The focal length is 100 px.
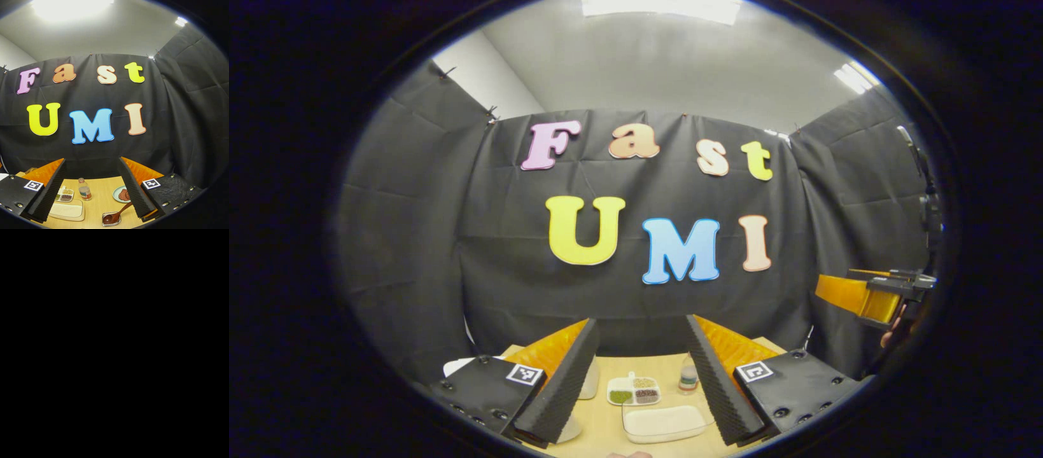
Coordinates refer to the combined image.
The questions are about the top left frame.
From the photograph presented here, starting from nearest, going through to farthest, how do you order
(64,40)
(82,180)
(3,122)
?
(82,180), (3,122), (64,40)

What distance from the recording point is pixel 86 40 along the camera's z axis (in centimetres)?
131.4

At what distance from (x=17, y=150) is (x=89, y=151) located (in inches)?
27.45

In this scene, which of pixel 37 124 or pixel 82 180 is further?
pixel 37 124

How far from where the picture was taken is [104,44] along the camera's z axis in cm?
148.5

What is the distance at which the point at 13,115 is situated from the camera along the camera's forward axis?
0.597 metres

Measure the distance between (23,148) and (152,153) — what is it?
119.4 centimetres

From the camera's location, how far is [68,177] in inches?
27.16

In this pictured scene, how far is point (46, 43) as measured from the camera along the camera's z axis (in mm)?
1124

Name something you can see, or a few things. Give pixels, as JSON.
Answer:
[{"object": "small clear dish", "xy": [105, 222]}]

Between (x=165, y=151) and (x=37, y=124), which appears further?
(x=165, y=151)

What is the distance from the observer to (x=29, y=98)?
696 mm

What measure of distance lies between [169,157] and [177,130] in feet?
1.023

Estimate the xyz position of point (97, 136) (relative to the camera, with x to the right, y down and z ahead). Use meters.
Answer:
(-0.133, 0.207, 0.810)

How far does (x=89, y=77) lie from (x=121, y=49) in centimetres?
135.8

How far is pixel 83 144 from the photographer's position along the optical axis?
0.776 metres

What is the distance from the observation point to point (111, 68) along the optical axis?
0.972 meters

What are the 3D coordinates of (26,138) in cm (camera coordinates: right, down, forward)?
(-75.4, 24.2, 63.2)
